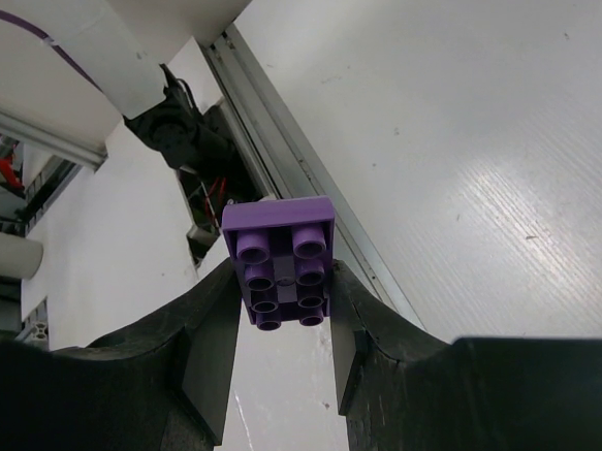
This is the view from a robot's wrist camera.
- For this image, determine the depth of the surface at (x=208, y=417). Report lengths in inches. Tell me briefly.
- 3.7 inches or so.
- For this image, determine the depth of the purple lego at pixel (x=279, y=252). Report lengths in inches. Tell me briefly.
- 4.9 inches or so.
- For this image, determine the depth of the surface at (x=413, y=131). Report lengths in inches. Tell me briefly.
- 15.6 inches or so.
- For this image, determine the depth of the surface at (x=159, y=254). Report lengths in inches. Tell me briefly.
- 22.9 inches or so.
- For this image, determine the depth of the surface at (x=165, y=248). Report lengths in inches. Tell me briefly.
- 22.7 inches or so.
- For this image, determine the depth of the surface at (x=484, y=124). Report lengths in inches. Tell me briefly.
- 14.0 inches or so.
- Please tell me the depth of the surface at (x=94, y=336) as seen from the camera. Report lengths in inches. Tell me briefly.
- 24.4 inches from the camera.
- What is the depth value of the surface at (x=82, y=41), in inches? Tell me briefly.
- The depth is 13.7 inches.
